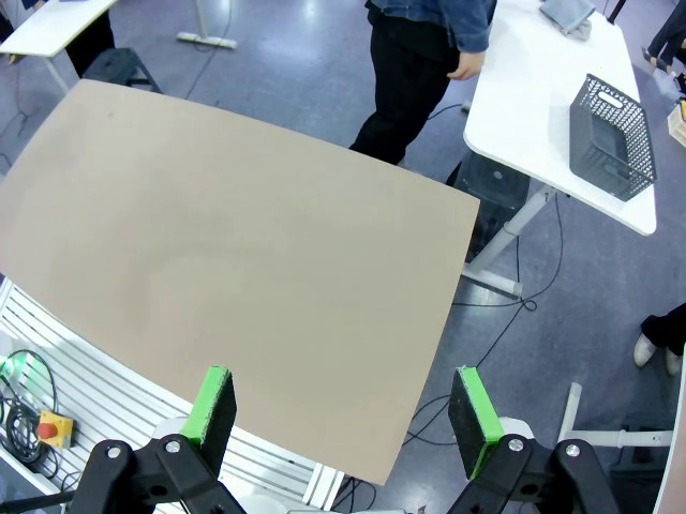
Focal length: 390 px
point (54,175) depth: 31 inches
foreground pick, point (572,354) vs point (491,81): point (491,81)
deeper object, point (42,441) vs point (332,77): point (332,77)
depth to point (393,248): 29 inches
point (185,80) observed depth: 80 inches
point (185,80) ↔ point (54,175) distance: 62 inches
